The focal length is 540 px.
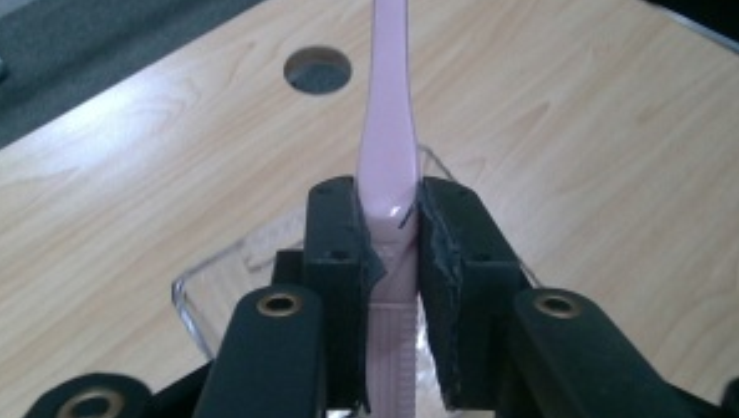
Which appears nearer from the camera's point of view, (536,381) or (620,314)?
(536,381)

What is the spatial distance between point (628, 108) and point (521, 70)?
79 millimetres

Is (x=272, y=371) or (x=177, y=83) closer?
(x=272, y=371)

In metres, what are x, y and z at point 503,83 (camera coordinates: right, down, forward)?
(0.096, -0.090, 0.394)

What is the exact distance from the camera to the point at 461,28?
1.386 feet

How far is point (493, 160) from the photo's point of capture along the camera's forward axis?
1.172 feet

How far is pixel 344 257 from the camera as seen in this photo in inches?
3.21

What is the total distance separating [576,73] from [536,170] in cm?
9.9

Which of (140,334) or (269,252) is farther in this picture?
(140,334)

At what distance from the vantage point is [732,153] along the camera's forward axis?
0.371m

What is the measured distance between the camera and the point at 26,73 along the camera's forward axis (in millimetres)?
1194

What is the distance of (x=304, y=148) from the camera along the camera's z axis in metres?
0.356

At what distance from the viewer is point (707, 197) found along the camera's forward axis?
35.0 centimetres

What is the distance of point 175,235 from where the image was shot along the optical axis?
1.042 ft

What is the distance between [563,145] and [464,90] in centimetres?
7.8

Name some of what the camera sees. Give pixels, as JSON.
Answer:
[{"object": "clear container", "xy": [202, 294]}, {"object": "toothbrush", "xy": [391, 135]}]

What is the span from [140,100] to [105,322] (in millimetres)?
160

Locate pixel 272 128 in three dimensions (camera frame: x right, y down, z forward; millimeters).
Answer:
(-65, -54, 363)
